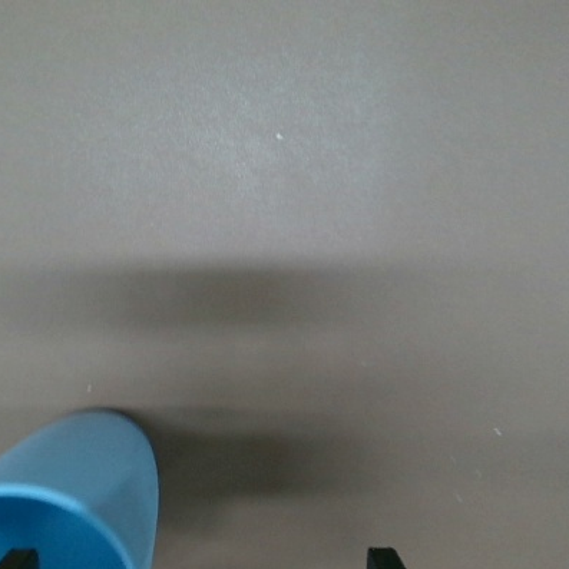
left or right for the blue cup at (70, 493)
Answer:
Left.
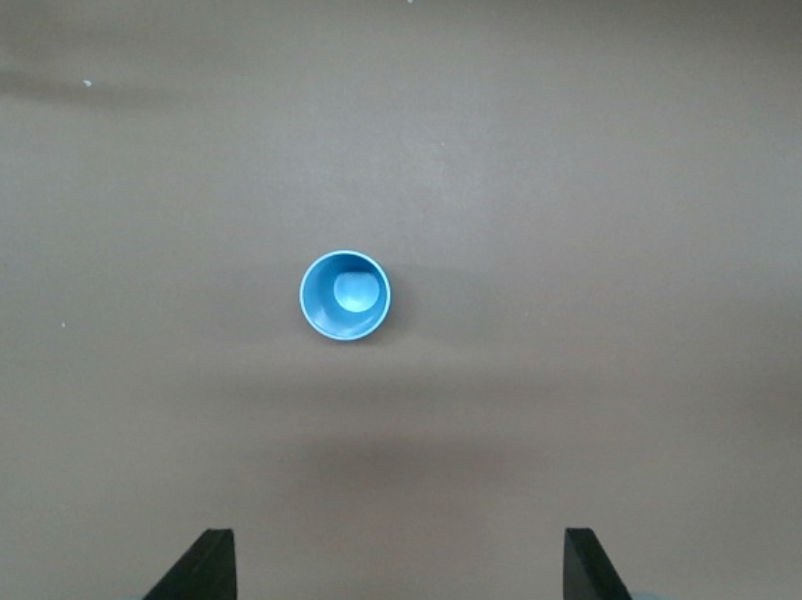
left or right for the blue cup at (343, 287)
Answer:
Left.
